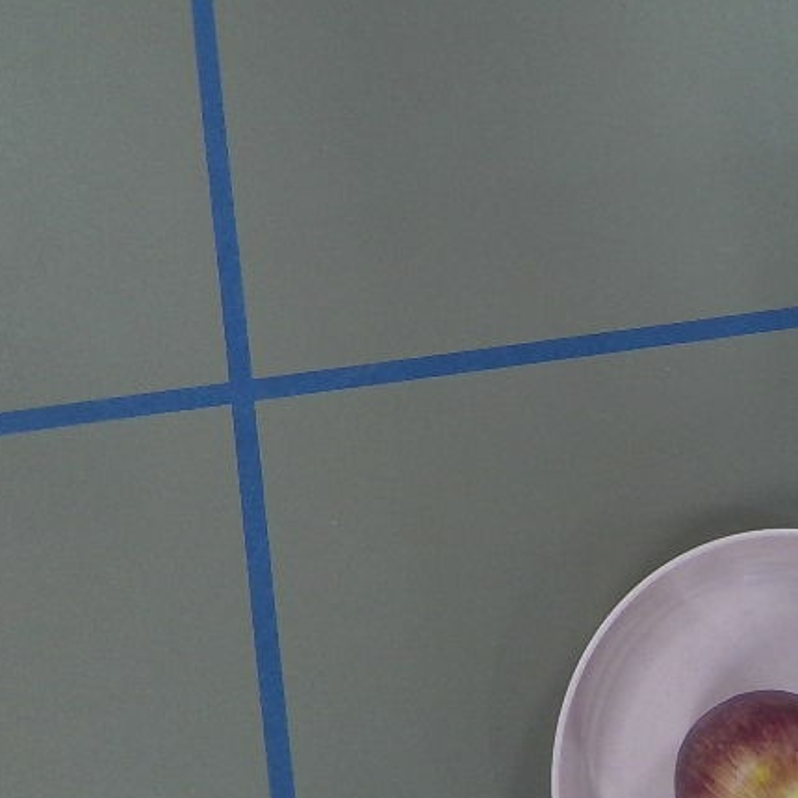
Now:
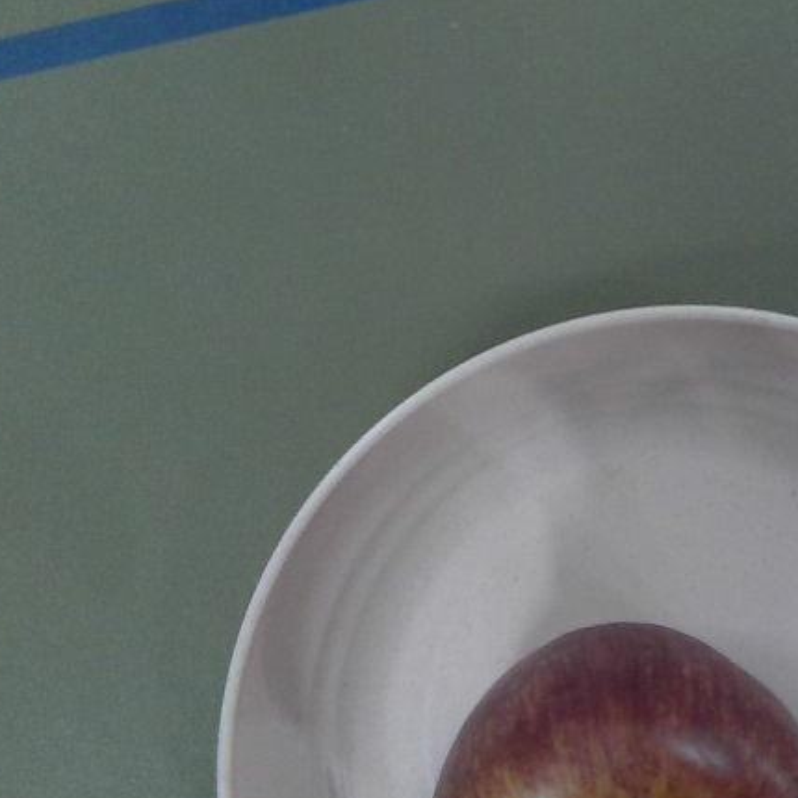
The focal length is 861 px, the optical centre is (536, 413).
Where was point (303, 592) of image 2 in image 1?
[593, 668]
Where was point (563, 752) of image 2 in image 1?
[768, 737]
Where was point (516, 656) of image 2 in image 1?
[694, 712]
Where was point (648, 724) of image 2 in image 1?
out of view
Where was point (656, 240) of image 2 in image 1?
[770, 488]
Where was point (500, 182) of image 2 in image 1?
[690, 452]
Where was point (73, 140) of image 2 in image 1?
[463, 413]
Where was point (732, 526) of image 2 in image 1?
out of view
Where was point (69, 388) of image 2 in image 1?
[450, 548]
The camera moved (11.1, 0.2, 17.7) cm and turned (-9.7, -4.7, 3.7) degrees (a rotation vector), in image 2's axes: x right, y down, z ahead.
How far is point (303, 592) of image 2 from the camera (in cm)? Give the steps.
Same point in image 1: (593, 668)
Lens distortion: small
Corrected for the turn = (593, 668) rotated by (9.7, 4.7, -3.7) degrees = (673, 511)
Shift in x = 673 - 303 = 370 px
Pixels from centre = 673 - 536 = 137 px
Depth = (focal length * move right - pixels from centre * move ahead) / shift = (861 * 11.1 - 137 * 17.7) / 370 = (9557.1 - 2424.9) / 370 = 7132.2 / 370 = 19.3 cm
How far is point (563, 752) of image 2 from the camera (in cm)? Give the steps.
Same point in image 1: (768, 737)
Lens distortion: small
Corrected for the turn = (768, 737) rotated by (9.7, 4.7, -3.7) degrees = (849, 568)
Shift in x = 849 - 563 = 286 px
Pixels from centre = 849 - 536 = 313 px
Depth = (focal length * move right - pixels from centre * move ahead) / shift = (861 * 11.1 - 313 * 17.7) / 286 = (9557.1 - 5540.1) / 286 = 4017 / 286 = 14.0 cm
